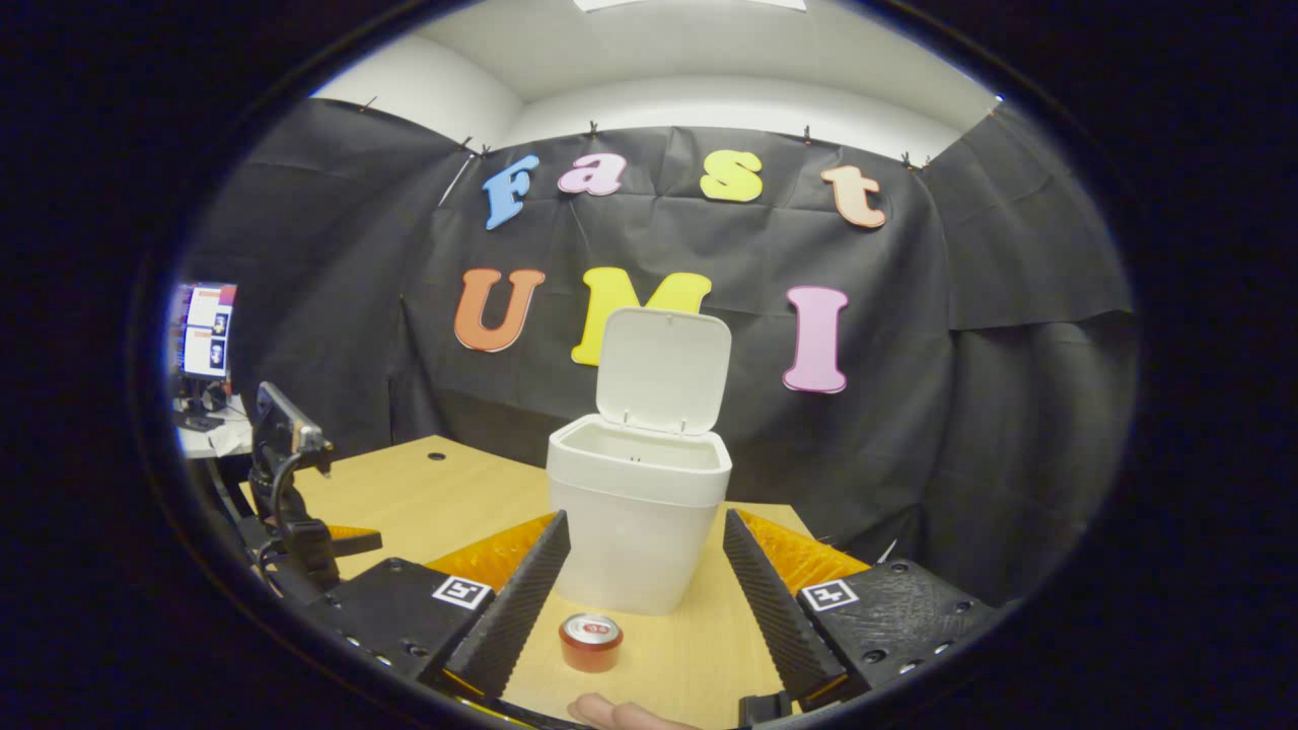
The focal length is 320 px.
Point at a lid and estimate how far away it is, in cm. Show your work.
Position in the image: (664, 356)
Opposite edges: (599, 362), (726, 379)
Apparent span = √((726 − 599)² + (379 − 362)²) = 128 px
True span ≈ 19.6 cm
Depth = focal length × true span / apparent span = 320 × 19.6 / 128 = 49.0 cm
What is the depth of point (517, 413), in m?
0.875
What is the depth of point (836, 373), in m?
0.718
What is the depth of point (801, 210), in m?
0.758
